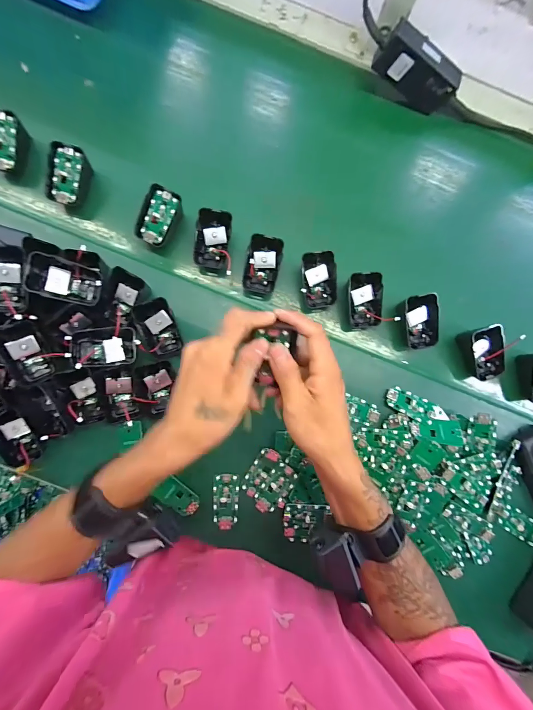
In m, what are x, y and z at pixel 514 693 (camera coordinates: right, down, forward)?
(0.204, 0.278, 0.256)

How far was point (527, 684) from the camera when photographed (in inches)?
22.18

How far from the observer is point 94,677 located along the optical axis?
0.691 ft

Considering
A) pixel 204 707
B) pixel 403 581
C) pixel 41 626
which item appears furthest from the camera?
pixel 403 581

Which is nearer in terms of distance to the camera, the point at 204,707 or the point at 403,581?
the point at 204,707

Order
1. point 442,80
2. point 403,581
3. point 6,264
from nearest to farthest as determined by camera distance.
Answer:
point 403,581 < point 6,264 < point 442,80

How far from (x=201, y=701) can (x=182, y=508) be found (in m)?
0.207

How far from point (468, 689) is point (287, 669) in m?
0.156

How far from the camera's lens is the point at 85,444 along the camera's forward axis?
41.9 cm

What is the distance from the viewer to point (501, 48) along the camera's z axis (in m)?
0.485

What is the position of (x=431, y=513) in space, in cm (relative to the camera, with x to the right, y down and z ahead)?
(20.4, 19.7, 38.8)

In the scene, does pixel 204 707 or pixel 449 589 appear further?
pixel 449 589

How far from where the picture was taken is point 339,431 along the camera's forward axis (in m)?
0.269

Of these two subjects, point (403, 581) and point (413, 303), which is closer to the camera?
point (403, 581)

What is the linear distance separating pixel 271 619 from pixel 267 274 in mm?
365

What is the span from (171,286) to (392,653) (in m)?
0.459

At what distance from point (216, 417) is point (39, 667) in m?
0.191

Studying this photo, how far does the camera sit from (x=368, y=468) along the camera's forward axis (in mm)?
391

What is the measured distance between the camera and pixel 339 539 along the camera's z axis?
0.923 feet

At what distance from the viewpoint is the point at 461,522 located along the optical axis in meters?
0.391

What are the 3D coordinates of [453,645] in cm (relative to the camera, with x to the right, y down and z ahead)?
(16.5, 25.7, 27.6)

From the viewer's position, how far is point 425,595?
29.4 centimetres

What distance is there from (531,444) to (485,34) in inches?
24.45
